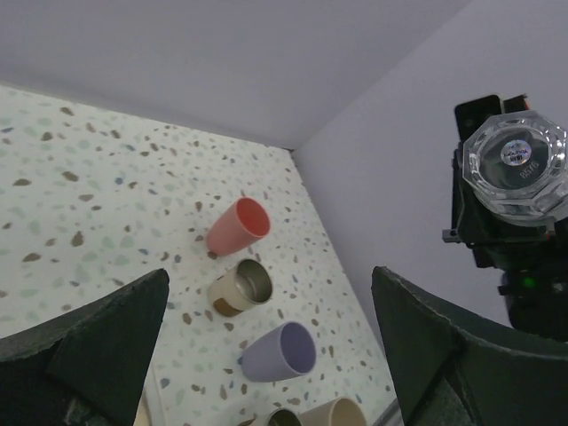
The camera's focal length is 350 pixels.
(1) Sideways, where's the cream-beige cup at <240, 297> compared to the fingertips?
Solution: 65 millimeters left to line up with the cream-beige cup at <240, 297>.
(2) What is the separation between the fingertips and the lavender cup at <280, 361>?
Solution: approx 376 millimeters
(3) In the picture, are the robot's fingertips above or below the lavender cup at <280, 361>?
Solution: In the picture, the robot's fingertips are above the lavender cup at <280, 361>.
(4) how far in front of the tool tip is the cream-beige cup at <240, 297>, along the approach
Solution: 174 millimeters along the approach axis.
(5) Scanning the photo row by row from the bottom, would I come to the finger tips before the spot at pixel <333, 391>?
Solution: No.
